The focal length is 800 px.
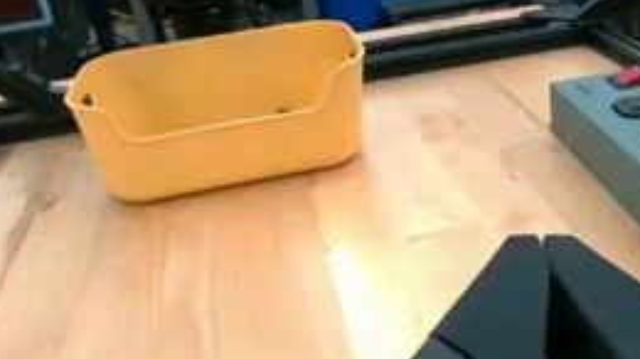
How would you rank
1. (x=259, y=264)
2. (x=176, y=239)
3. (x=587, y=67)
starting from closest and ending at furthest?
(x=259, y=264) → (x=176, y=239) → (x=587, y=67)

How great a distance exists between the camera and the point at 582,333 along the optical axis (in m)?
0.077

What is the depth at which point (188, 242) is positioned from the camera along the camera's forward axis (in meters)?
0.515

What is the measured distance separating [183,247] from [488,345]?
452mm

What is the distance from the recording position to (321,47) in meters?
0.635

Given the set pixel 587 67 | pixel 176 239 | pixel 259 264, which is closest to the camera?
pixel 259 264

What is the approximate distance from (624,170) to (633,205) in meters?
0.022

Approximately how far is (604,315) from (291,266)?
395 millimetres

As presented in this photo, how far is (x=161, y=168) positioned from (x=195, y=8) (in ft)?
0.671

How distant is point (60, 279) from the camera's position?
0.500m

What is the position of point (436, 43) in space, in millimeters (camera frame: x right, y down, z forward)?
(118, -137, 784)

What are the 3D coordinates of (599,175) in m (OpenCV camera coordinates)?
(0.180, -0.002, 0.492)

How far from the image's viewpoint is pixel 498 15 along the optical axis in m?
0.820

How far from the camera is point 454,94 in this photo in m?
0.687

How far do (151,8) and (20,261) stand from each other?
10.23 inches

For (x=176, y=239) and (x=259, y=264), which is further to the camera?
(x=176, y=239)

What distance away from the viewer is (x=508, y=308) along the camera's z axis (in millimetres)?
79

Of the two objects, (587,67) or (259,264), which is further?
(587,67)

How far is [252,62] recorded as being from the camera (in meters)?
0.643

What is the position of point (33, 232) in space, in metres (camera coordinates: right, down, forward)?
(-0.183, 0.033, 0.567)

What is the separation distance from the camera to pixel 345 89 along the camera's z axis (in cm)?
55.1

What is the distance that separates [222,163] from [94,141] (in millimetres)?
81
